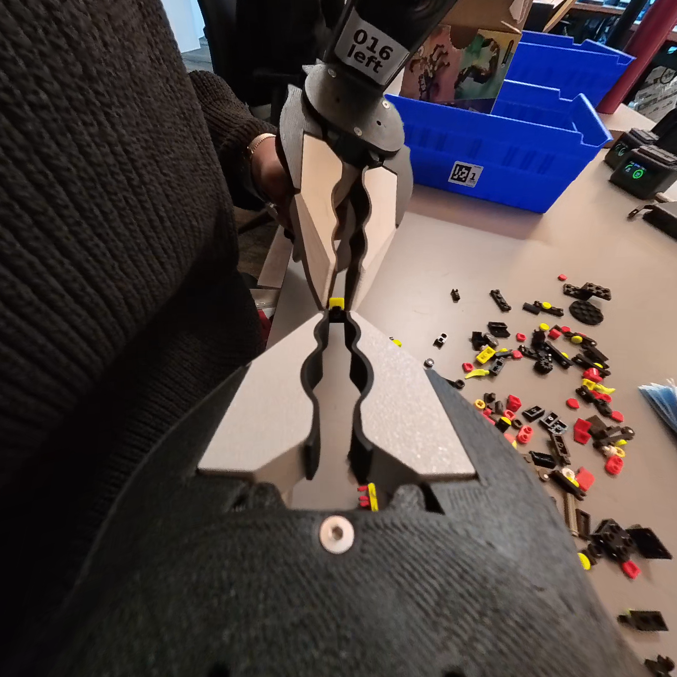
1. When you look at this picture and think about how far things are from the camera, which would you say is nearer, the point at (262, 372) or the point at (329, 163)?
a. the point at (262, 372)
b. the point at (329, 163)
a. the point at (262, 372)
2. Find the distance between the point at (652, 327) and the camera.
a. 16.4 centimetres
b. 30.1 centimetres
b. 30.1 centimetres
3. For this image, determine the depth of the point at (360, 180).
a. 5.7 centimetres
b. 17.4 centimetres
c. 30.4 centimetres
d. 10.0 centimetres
b. 17.4 centimetres
